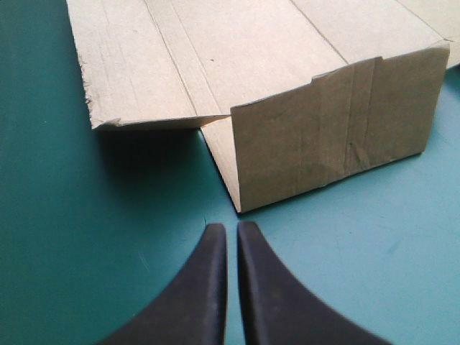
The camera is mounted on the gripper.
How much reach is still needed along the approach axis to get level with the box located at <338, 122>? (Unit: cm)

14.9 cm.

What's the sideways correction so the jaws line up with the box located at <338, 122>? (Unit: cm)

Right 8.0 cm.

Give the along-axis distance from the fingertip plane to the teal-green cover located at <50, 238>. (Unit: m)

0.141 m.

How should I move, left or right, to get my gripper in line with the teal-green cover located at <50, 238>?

Left.

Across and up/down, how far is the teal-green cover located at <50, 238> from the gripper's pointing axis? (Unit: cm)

Left 13.9 cm / down 8.9 cm.

